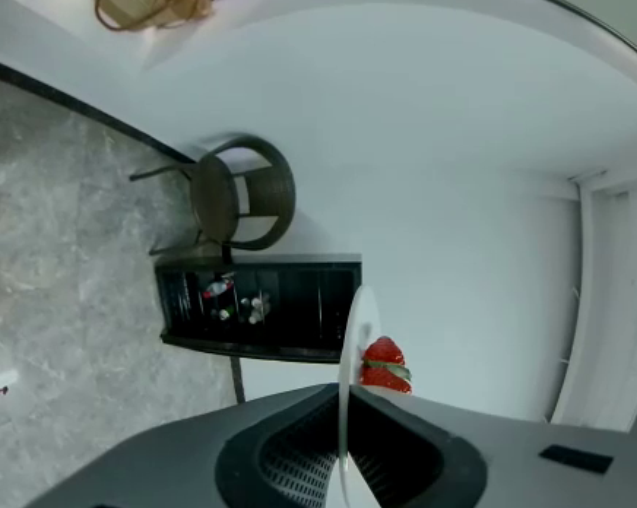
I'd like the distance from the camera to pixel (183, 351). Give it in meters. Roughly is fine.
1.18 meters

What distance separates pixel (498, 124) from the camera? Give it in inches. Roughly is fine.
30 inches

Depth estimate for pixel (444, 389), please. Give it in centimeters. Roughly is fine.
124 centimeters

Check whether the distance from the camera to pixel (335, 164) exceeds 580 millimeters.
yep

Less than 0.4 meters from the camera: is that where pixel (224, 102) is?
nope

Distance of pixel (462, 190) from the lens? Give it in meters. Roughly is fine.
1.24 meters

